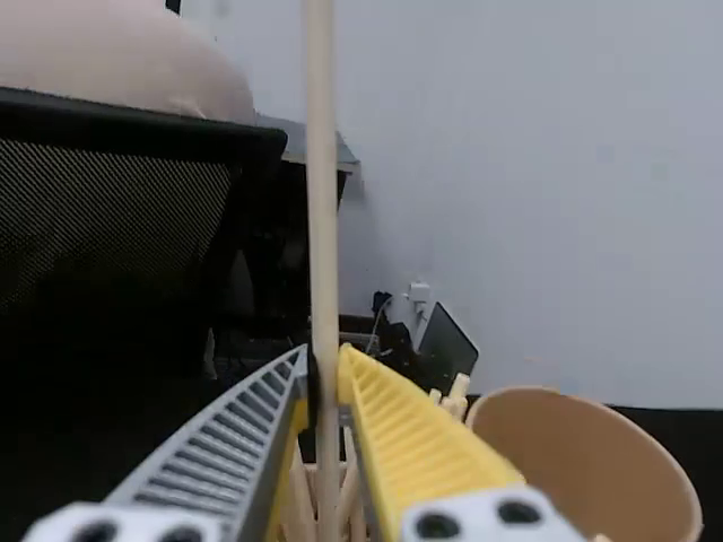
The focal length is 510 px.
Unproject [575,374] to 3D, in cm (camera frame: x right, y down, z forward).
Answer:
(48.5, 23.5, 110.6)

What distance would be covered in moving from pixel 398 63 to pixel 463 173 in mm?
525

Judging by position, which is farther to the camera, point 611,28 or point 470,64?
point 470,64

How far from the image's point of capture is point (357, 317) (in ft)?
7.040

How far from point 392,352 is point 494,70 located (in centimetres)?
108.2

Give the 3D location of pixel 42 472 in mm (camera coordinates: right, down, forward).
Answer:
(-205, 139, 343)

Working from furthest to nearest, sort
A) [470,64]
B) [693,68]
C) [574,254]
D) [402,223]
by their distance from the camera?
[402,223] > [470,64] > [574,254] > [693,68]

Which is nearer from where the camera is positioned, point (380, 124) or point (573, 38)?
point (573, 38)

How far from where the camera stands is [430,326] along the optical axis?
5.820 feet

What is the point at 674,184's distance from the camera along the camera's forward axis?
2.982 feet

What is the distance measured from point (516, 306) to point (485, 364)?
0.713 feet

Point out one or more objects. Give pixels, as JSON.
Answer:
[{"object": "cup", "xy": [575, 453]}]

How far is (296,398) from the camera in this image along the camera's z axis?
0.368ft

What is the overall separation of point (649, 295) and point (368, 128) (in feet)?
3.973

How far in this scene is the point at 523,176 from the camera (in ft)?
4.279

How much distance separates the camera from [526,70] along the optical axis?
51.22 inches

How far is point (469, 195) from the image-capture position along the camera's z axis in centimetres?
154.1

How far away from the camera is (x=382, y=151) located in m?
1.918
